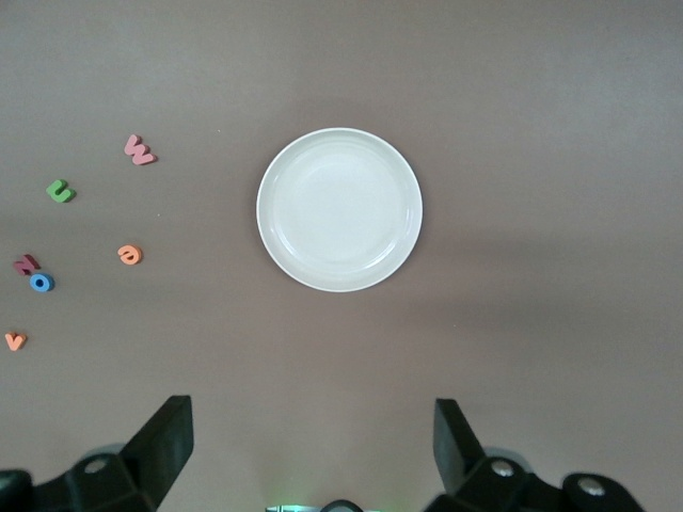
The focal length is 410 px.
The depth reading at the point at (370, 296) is 21.6 in.
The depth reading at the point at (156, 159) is 19.8 in.
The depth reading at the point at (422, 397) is 23.3 in.
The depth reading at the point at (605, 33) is 18.1 in.
